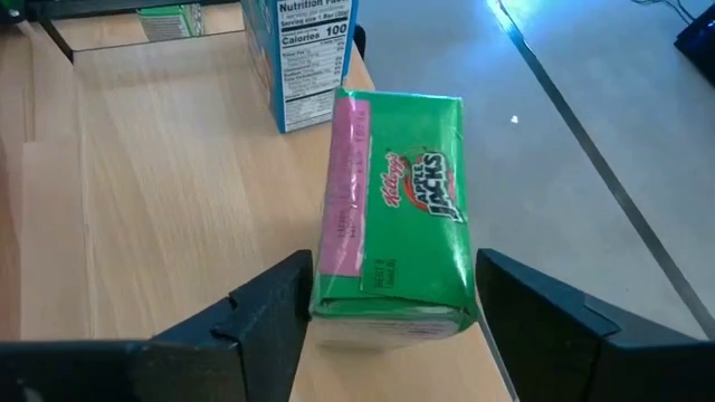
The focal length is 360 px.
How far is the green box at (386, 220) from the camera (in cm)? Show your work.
Physical size ≈ 3.8 cm
Edges: (324, 216), (468, 227)
Apparent size = sqrt((468 - 324)^2 + (227 - 216)^2) = 144 px
Distance from the camera = focal length * physical size / apparent size = 360 * 3.8 / 144 = 9.5 cm
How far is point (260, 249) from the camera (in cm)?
20.9
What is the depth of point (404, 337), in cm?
11.9
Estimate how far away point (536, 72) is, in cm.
180.2
